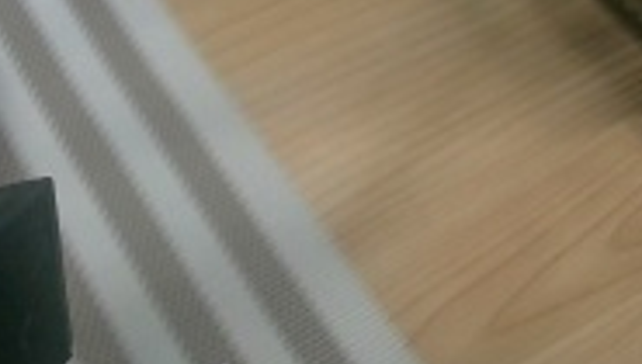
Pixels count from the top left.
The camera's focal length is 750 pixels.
<question>Between the point at column 81, row 64 and the point at column 119, row 254, which is at greater depth?
Options: the point at column 119, row 254 | the point at column 81, row 64</question>
<answer>the point at column 81, row 64</answer>
<question>Between the point at column 445, row 338 and the point at column 359, row 112, which is at greater depth?
Options: the point at column 445, row 338 | the point at column 359, row 112</question>
<answer>the point at column 359, row 112</answer>
<question>Between the point at column 209, row 1 and the point at column 567, row 299, which is at greater depth?
Options: the point at column 209, row 1 | the point at column 567, row 299</question>
<answer>the point at column 209, row 1</answer>
<question>does the point at column 251, row 317 exceed 300 millimetres in distance from the camera
Options: Yes | No</question>
<answer>No</answer>
<question>I'd like to know the distance between the point at column 251, row 317 and the point at column 119, row 254.
Options: 38 millimetres | 63 millimetres</question>
<answer>38 millimetres</answer>
